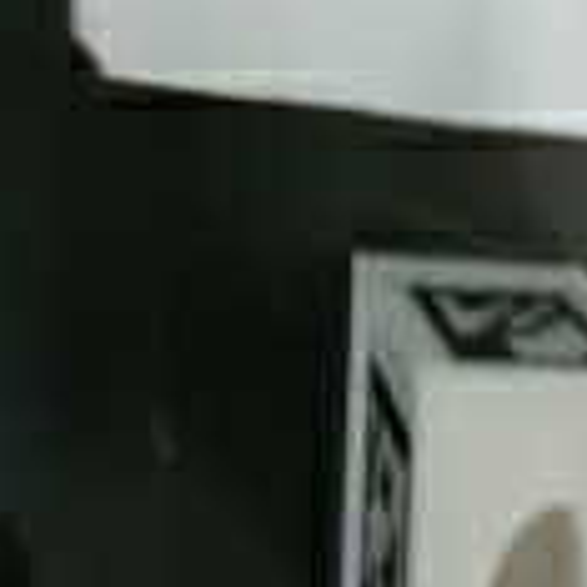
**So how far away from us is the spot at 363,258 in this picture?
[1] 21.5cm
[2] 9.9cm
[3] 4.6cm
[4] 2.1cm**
2

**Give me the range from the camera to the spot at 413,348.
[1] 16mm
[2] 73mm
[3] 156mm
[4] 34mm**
2

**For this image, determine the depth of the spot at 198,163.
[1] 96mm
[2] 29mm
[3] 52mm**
1

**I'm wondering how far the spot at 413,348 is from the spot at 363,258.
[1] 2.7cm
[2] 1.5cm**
1

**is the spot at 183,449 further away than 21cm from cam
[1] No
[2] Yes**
1

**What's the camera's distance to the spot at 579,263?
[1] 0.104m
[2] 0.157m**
1

